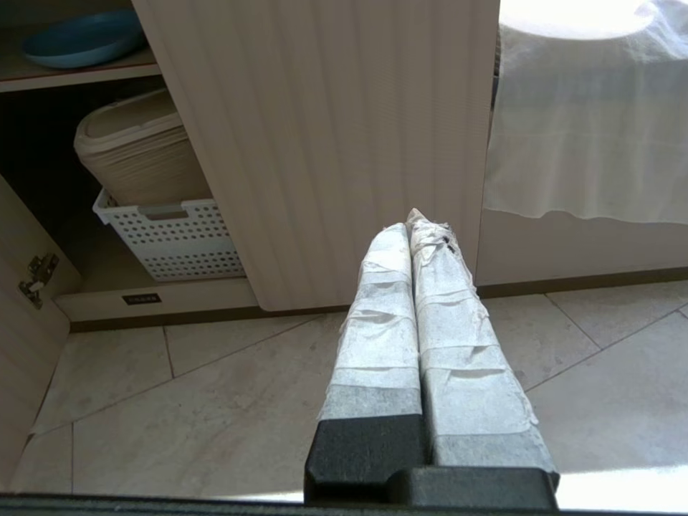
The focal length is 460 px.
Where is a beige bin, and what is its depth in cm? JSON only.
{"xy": [132, 145], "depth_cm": 73.1}
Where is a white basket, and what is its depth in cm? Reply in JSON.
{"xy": [173, 235], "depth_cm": 84.0}
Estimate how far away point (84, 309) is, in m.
0.90
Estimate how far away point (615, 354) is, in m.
0.79
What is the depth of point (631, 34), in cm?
58.1
